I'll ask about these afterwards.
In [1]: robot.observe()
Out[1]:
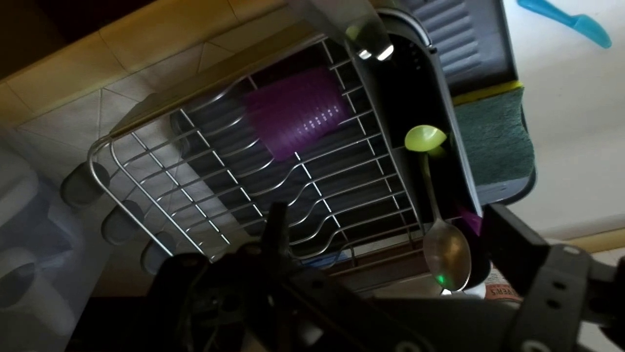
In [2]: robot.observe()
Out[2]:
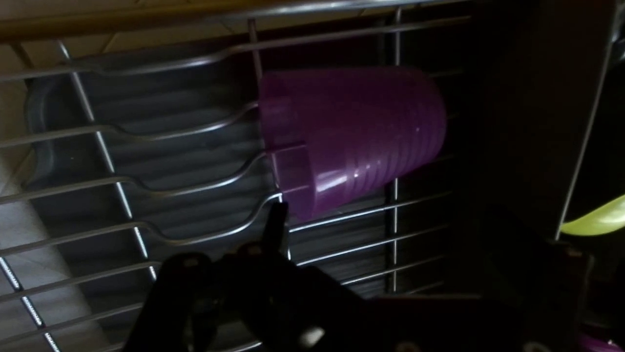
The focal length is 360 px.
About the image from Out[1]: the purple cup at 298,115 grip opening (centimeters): 9
